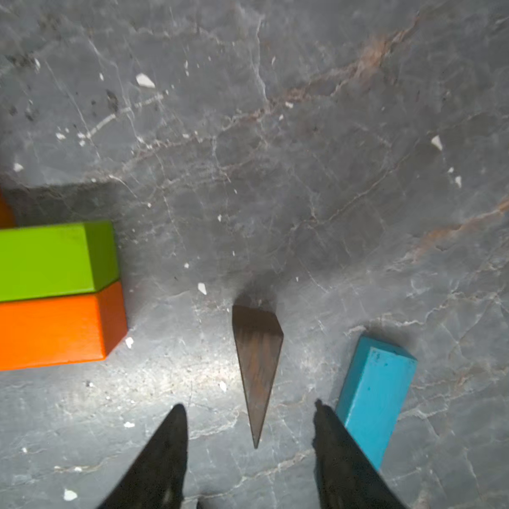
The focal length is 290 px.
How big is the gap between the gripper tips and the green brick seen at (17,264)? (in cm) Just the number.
11.9
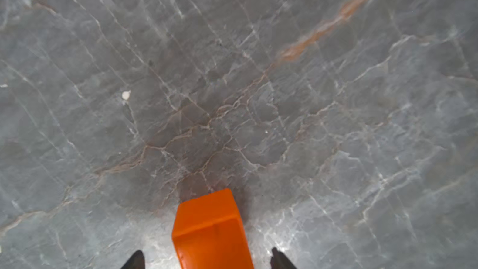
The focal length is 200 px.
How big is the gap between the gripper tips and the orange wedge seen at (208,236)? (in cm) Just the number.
1.9
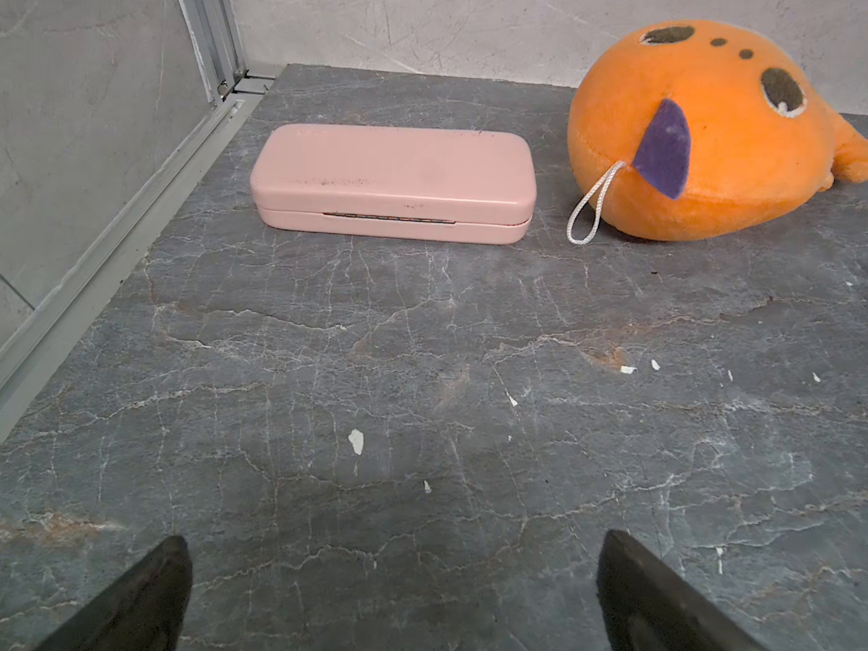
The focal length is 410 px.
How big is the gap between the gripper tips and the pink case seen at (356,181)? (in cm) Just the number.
18.1
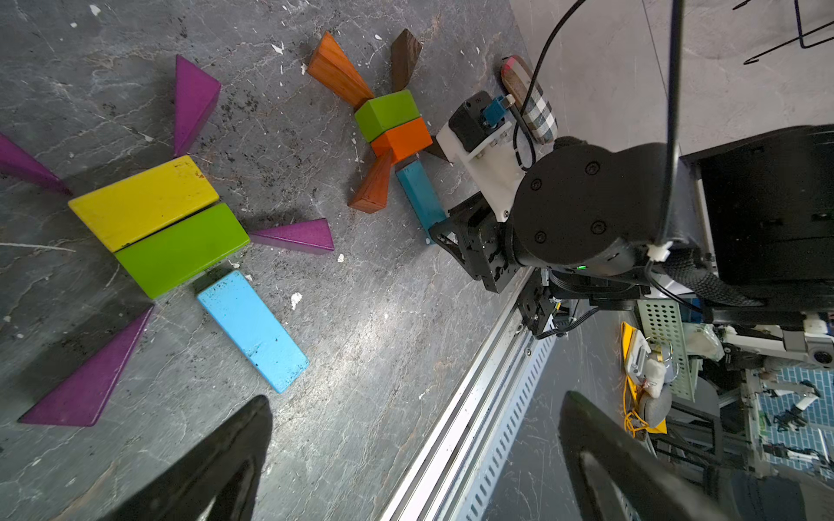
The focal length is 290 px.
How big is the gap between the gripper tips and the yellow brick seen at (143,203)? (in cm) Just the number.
18.4
